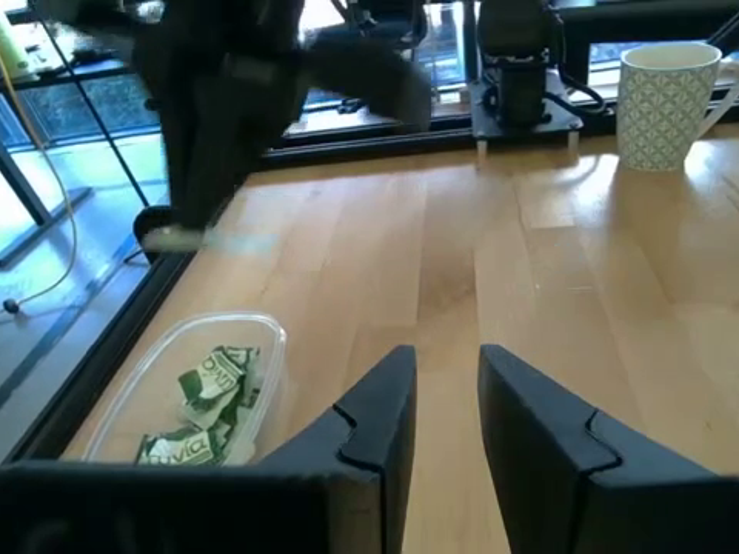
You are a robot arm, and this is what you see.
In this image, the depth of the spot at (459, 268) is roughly seventeen inches.
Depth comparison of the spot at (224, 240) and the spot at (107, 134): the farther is the spot at (107, 134).
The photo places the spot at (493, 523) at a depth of ten inches.
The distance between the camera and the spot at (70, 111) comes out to one hundred nineteen inches.
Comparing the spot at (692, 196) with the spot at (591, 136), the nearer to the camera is the spot at (692, 196).
